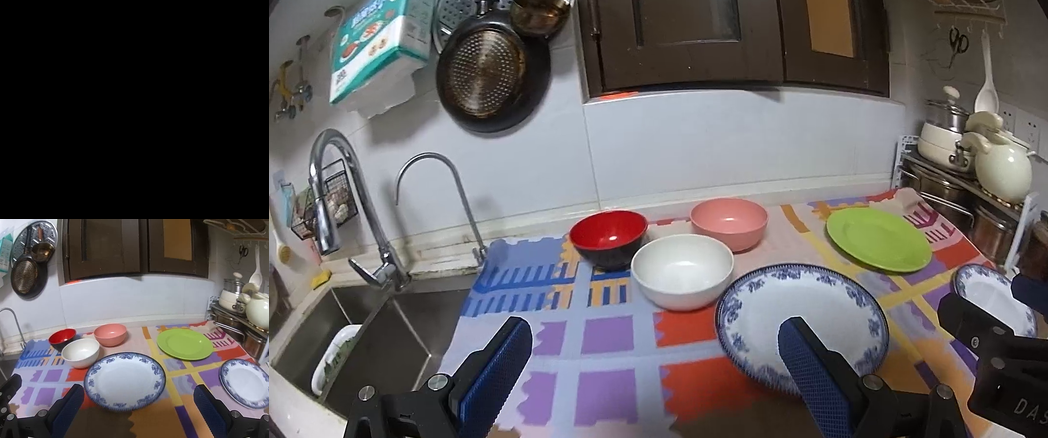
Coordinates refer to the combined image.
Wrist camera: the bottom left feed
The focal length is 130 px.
1. does the smaller blue-rimmed plate at (247, 383) exceed 5 inches in distance from the camera
(yes/no)
Yes
2. does the green plate at (184, 344) exceed 30 inches in distance from the camera
(yes/no)
No
3. does the white bowl at (80, 353) exceed 7.8 inches in distance from the camera
(yes/no)
Yes
4. does pixel (135, 338) exceed 10 inches in distance from the camera
(yes/no)
Yes
